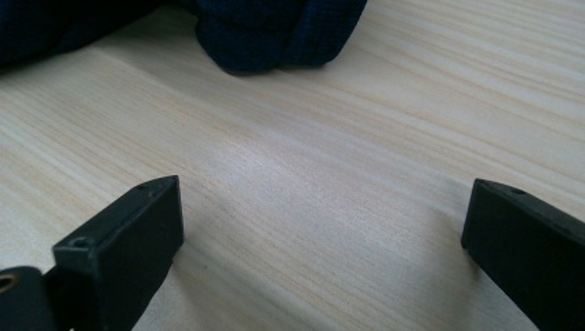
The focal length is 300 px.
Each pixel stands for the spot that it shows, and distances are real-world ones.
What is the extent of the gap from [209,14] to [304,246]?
96mm

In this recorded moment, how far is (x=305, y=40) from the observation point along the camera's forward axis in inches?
4.79

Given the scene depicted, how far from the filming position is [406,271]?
0.312 ft

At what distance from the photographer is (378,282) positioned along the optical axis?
94 mm

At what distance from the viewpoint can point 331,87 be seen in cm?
12.9

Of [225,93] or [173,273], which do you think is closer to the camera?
[173,273]

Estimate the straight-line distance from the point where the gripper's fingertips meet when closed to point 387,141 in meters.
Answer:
0.032

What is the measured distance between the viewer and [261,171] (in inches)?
4.36

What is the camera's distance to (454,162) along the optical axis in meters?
0.112

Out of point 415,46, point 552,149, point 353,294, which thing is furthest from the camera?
point 415,46

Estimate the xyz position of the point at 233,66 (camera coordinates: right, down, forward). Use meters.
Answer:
(-0.025, -0.043, 0.131)

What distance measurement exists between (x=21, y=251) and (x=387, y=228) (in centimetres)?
12.1

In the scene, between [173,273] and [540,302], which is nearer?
[540,302]

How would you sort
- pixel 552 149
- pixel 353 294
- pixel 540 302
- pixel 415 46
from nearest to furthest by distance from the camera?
pixel 540 302 < pixel 353 294 < pixel 552 149 < pixel 415 46

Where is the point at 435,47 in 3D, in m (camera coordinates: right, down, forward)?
(0.067, -0.055, 0.139)

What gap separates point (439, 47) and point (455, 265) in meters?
0.099

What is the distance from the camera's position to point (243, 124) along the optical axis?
12.0 centimetres

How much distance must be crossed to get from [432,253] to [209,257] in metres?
0.073

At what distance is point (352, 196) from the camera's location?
10.6cm

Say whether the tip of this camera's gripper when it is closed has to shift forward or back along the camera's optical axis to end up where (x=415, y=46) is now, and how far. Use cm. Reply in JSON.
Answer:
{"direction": "forward", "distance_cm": 2.8}

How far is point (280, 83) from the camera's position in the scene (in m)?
0.130

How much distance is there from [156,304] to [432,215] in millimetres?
94

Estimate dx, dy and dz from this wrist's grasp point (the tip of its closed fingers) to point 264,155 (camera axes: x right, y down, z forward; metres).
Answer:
(-0.019, -0.010, 0.002)

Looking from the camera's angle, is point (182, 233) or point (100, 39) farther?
point (100, 39)

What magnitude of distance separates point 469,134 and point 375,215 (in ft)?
0.173

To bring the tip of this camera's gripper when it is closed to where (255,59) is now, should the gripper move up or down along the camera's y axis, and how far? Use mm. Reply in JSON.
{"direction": "up", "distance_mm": 51}

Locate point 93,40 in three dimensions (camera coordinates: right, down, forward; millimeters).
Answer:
(-95, -60, 142)
